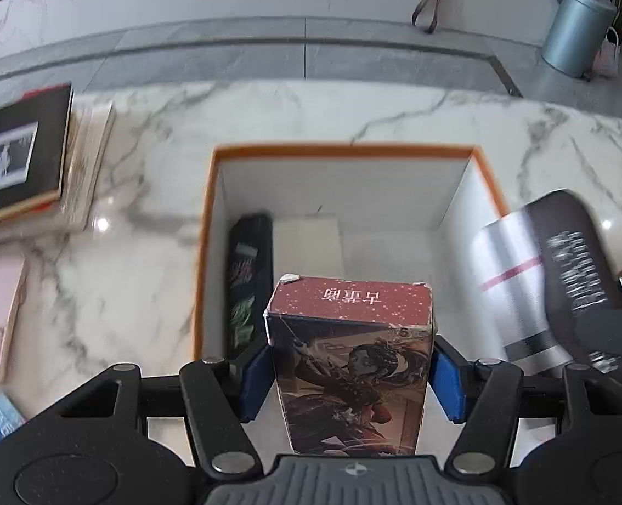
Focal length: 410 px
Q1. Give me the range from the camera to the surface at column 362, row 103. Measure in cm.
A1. 51.5

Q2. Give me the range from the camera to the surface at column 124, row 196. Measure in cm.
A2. 41.4

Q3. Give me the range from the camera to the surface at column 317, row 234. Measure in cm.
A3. 35.4

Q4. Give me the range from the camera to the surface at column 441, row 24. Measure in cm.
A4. 151.1

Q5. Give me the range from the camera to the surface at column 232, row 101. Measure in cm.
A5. 51.0

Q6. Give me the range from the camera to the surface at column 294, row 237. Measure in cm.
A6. 35.1

